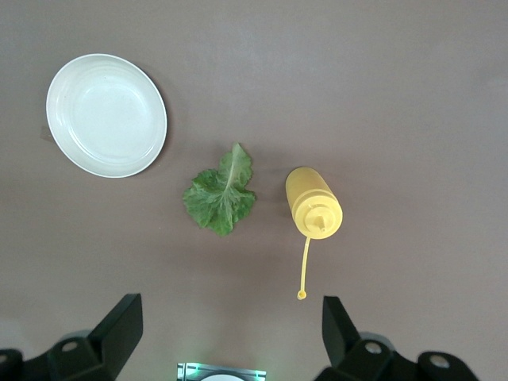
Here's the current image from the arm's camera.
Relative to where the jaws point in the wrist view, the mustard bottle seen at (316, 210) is 10 mm up.
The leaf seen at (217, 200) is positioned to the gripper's left.
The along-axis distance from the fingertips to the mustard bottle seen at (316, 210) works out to 223 mm.
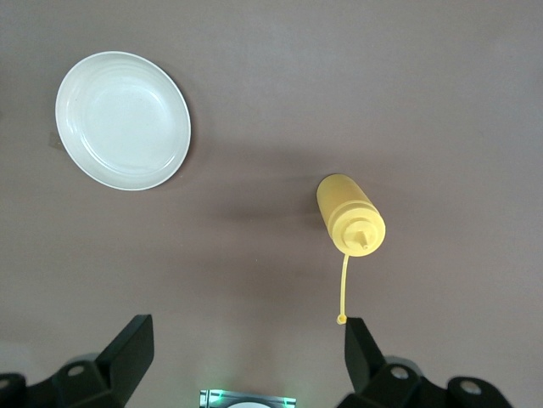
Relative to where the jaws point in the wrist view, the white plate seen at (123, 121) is 148 mm up.
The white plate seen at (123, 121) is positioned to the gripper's left.
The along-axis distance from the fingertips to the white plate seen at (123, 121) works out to 354 mm.
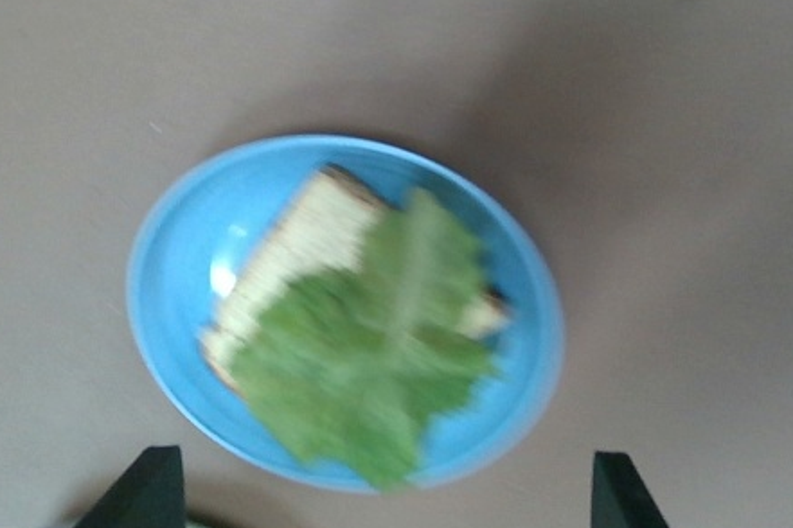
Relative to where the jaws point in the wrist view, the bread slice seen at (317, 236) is 32 mm up.
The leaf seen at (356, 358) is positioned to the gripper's left.
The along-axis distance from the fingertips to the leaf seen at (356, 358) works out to 157 mm.
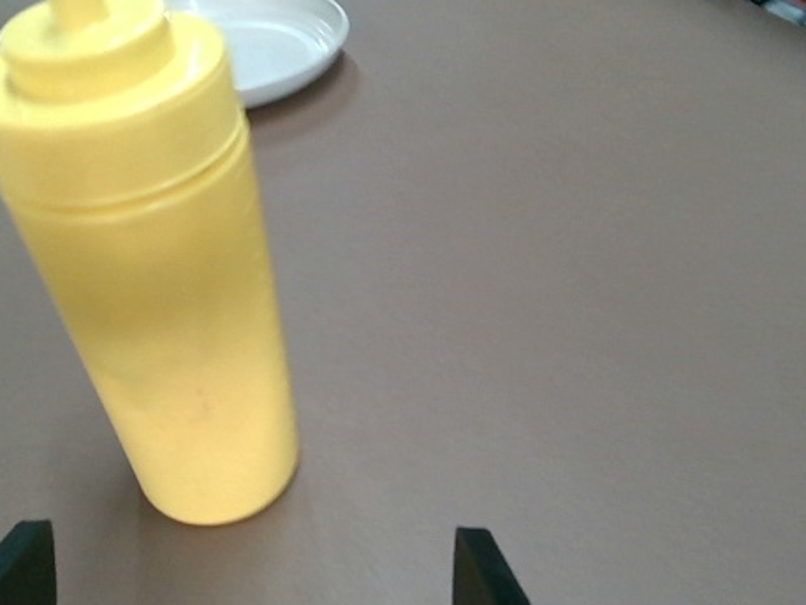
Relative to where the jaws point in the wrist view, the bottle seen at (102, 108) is 100 mm up.
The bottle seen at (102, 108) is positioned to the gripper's left.
